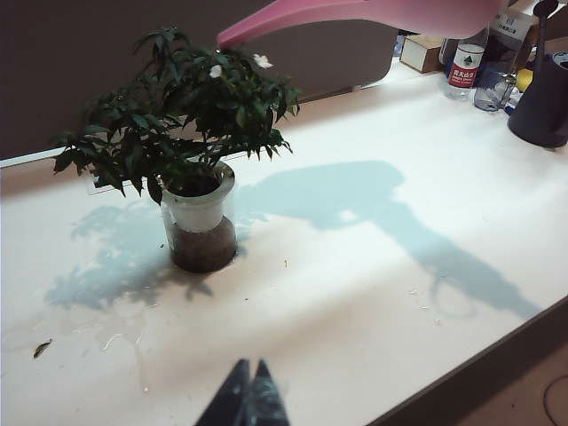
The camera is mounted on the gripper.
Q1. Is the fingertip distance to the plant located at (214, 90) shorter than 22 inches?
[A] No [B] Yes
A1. [B] Yes

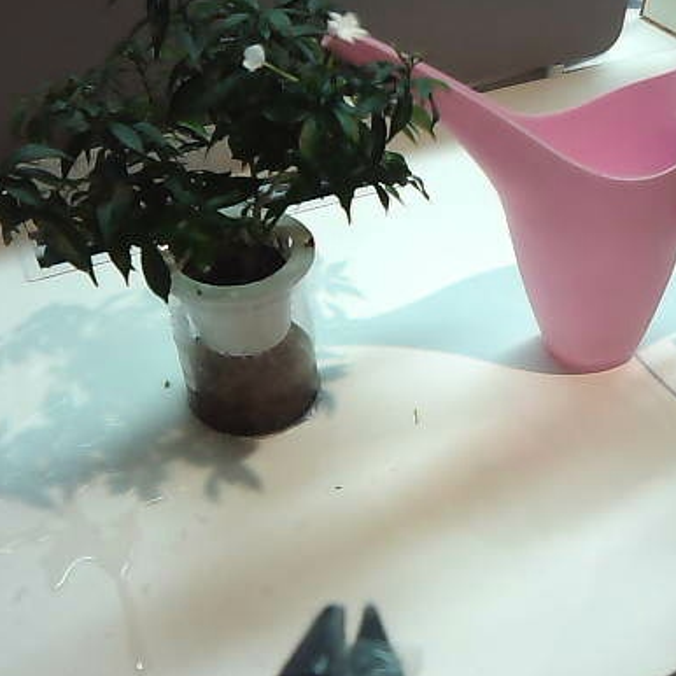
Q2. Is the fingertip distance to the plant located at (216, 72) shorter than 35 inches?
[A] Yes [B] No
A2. [A] Yes

